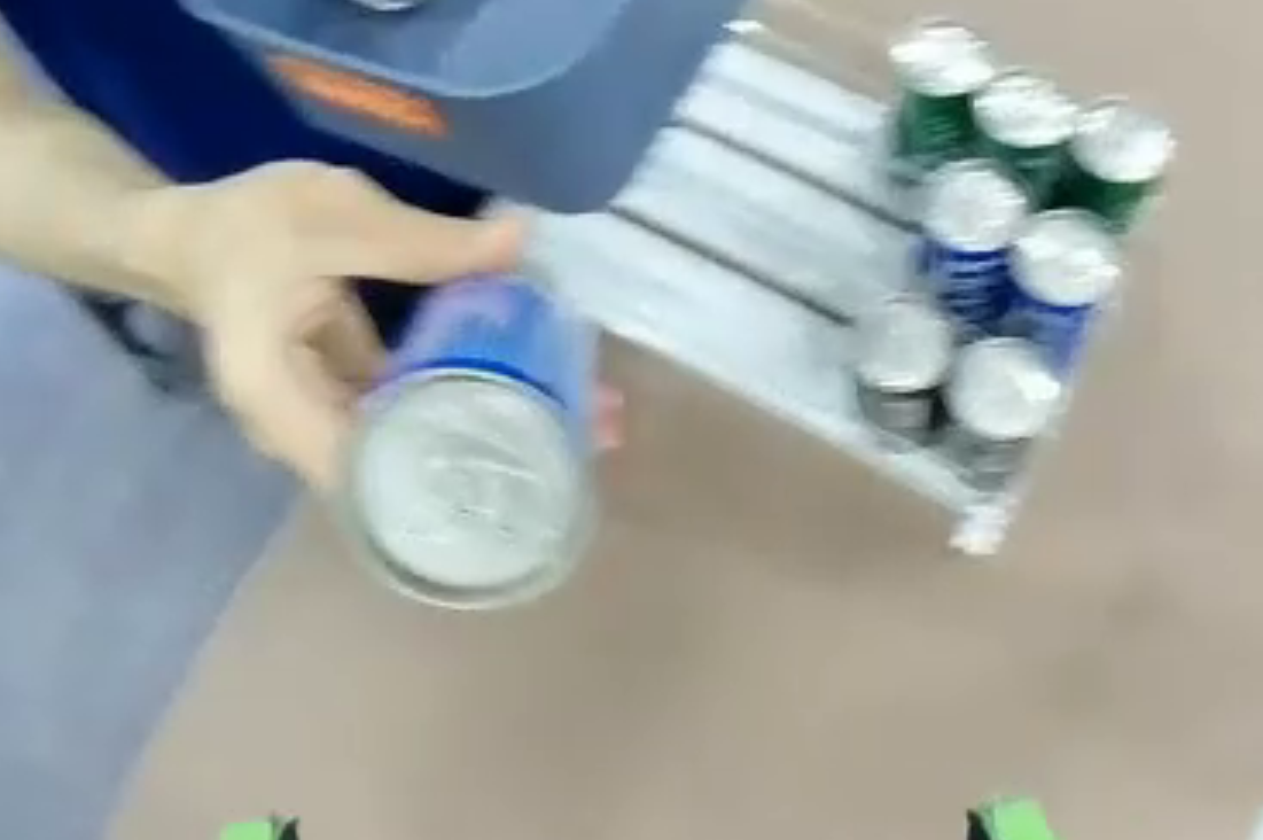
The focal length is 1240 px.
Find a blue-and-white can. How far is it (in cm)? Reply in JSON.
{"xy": [972, 211], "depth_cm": 59.3}
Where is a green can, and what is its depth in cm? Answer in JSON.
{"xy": [1120, 153], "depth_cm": 59.1}
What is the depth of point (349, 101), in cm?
46.7
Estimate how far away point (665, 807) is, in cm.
67.5
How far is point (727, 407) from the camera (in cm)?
73.3
